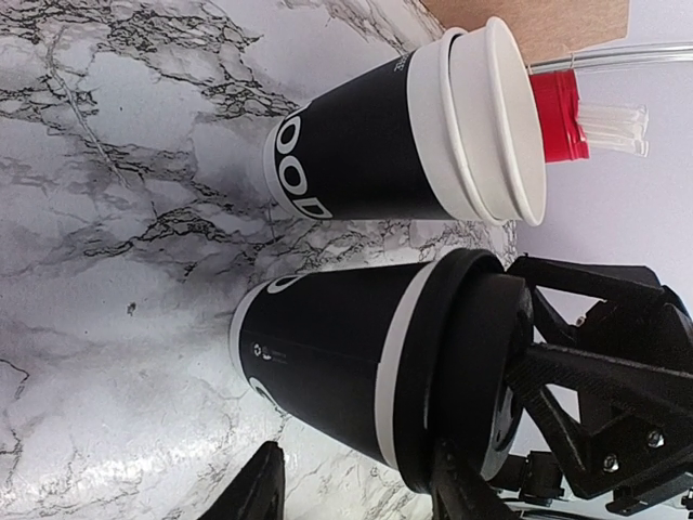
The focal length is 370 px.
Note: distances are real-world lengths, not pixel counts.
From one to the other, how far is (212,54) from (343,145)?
0.089m

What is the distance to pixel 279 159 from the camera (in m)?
0.171

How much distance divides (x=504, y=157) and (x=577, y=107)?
284 mm

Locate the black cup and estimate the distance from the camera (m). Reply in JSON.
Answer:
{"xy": [325, 369], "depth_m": 0.112}

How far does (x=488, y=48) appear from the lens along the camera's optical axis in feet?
0.315

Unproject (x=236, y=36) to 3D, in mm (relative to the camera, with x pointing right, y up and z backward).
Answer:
(-63, 125, -165)

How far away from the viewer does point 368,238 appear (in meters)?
0.257

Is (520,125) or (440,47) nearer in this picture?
(440,47)

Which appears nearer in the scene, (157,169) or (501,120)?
(501,120)

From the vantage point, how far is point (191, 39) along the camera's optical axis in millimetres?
143

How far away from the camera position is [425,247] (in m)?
0.328

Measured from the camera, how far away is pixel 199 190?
154 millimetres

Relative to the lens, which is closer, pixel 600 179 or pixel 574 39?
pixel 574 39

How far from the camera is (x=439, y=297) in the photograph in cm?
9.7

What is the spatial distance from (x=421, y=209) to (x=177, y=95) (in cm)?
12.1

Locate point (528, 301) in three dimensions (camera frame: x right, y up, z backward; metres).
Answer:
(0.057, -0.011, -0.110)

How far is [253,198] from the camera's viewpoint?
0.587ft

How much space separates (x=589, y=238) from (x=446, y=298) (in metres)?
0.682
